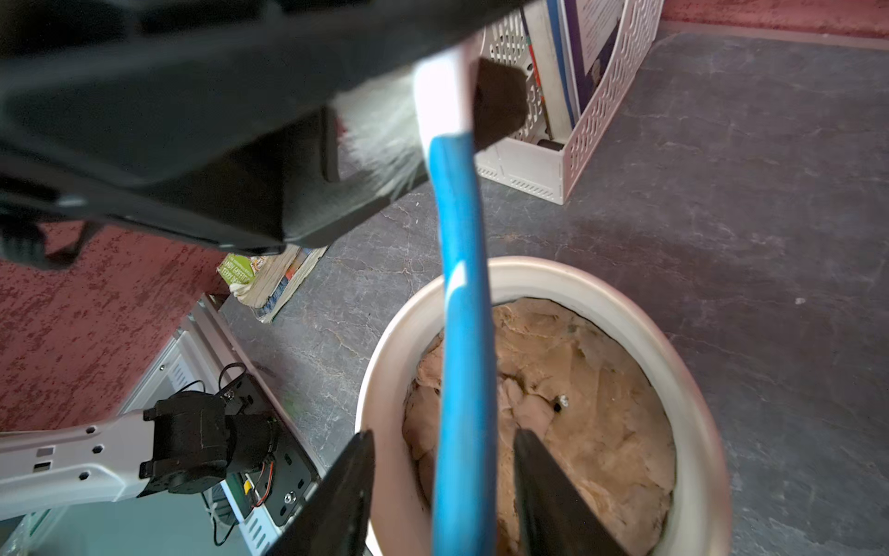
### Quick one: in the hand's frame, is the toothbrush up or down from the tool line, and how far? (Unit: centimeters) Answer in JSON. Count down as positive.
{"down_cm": -6.0}

